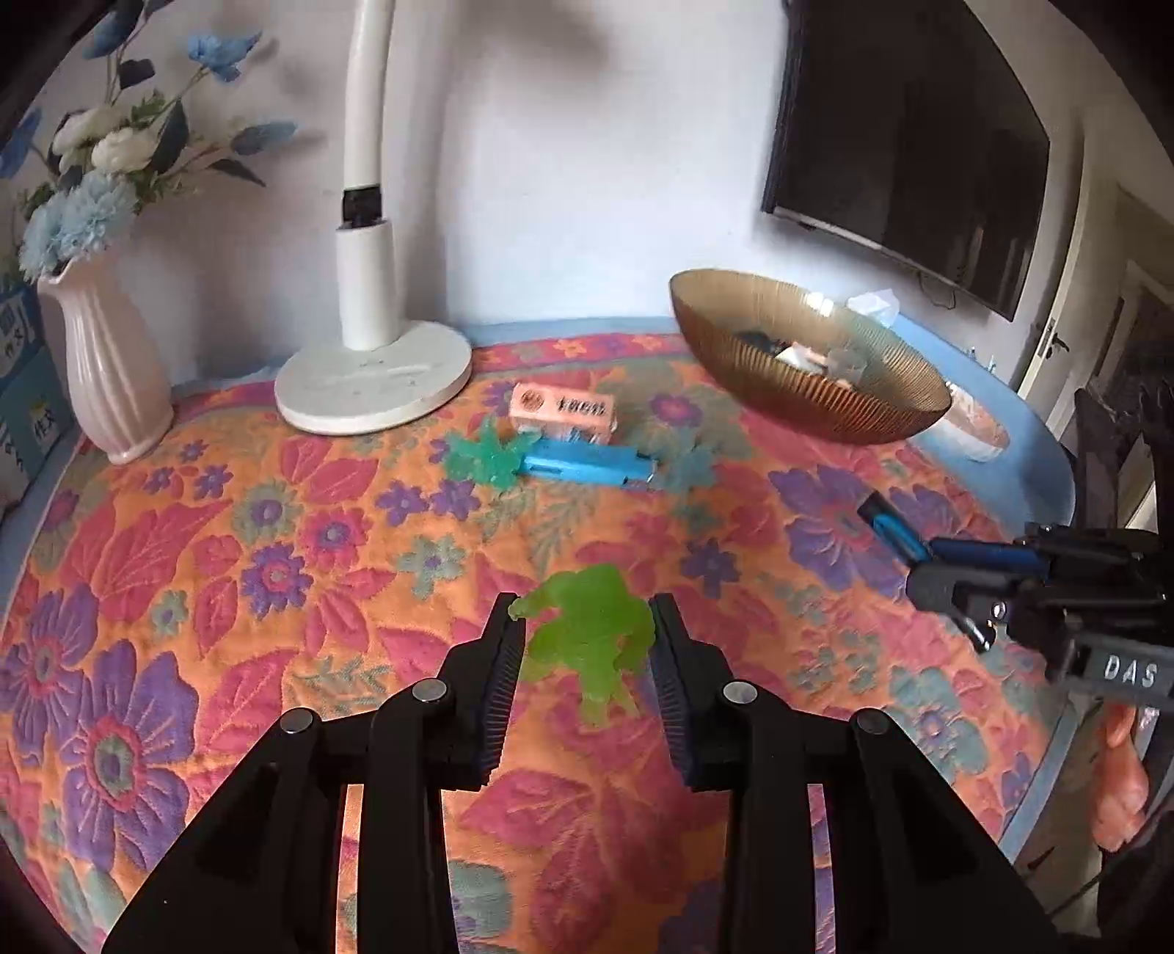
Imagine wiping the image blank with a sideways stroke beginning at the right border. Does the ribbed gold bowl near [806, 382] vanish ahead of the centre point?
a: no b: yes
b

Going by the picture, should the ribbed gold bowl near [806, 382] be shifted right or left to make it less off-centre?
a: right b: left
b

